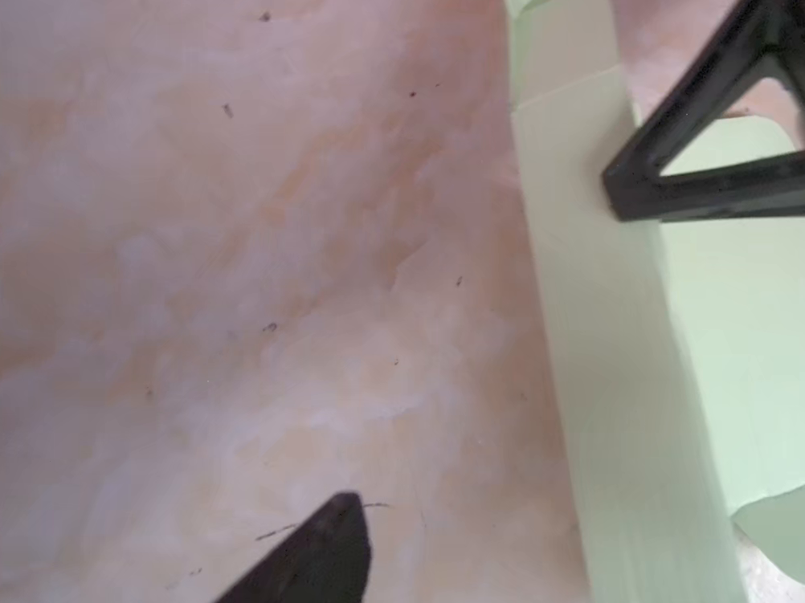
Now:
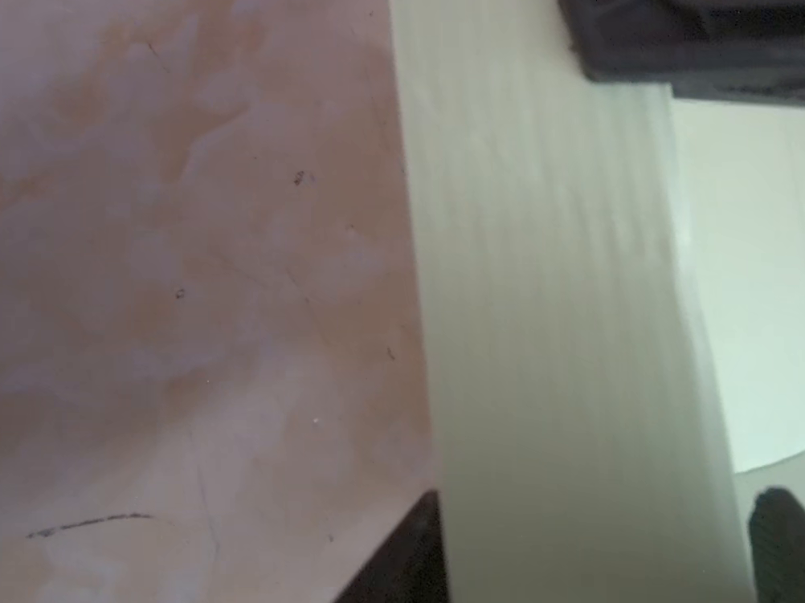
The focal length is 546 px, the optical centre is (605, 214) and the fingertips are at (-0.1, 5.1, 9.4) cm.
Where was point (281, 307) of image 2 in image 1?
[453, 367]
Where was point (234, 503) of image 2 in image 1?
[434, 498]
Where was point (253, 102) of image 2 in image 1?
[430, 235]
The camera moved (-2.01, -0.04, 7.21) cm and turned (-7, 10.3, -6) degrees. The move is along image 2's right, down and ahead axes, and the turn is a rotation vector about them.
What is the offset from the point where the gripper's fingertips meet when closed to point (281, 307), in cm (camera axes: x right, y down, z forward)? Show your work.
Same point in image 1: (453, 367)
Lens distortion: small
With the camera's turn undone = (453, 367) rotated by (7, -10.3, 6) degrees = (333, 283)
Disparity in x = 333 - 281 = 52 px
Pixels from centre = 333 - 605 = -272 px
Depth = (focal length × move right - pixels from centre × move ahead) / disparity = (546 × (-2.01) - (-272) × 7.21) / 52 = (-1097.46 - (-1961.12)) / 52 = 863.66 / 52 = 16.6 cm
Right of the camera = (x - centre x) × depth / focal length = (281 - 605) × 16.6 / 546 = -9.9 cm
Down from the camera = (y - centre y) × depth / focal length = (307 - 214) × 16.6 / 546 = 2.8 cm
Offset = (right, down, depth) - fingertips = (-9.9, 2.8, 16.6) - (-0.1, 5.1, 9.4) = (-9.8, -2.3, 7.2) cm
Between the fingers? no
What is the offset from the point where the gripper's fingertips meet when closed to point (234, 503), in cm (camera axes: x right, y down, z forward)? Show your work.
Same point in image 1: (434, 498)
Lens distortion: small, but non-square pixels can throw off triangulation
Depth ≈ 14.6 cm
Right of the camera ≈ -10.0 cm
Down from the camera ≈ 7.2 cm
Offset = (right, down, depth) - fingertips = (-10.0, 7.2, 14.6) - (-0.1, 5.1, 9.4) = (-9.9, 2.1, 5.2) cm
Between the fingers? no
